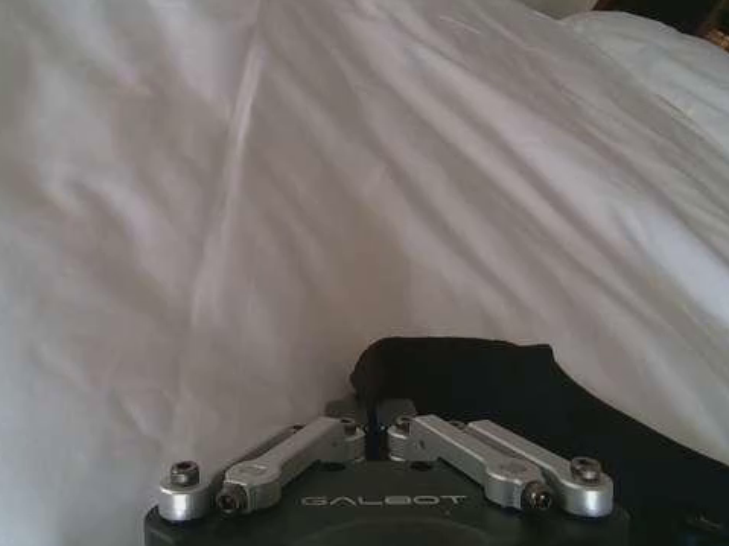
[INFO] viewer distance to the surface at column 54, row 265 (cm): 20.3
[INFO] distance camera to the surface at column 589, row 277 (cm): 37.7
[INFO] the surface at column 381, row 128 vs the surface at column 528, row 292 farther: surface at column 381, row 128
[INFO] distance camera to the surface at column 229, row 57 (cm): 38.7
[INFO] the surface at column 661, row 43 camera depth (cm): 115.1
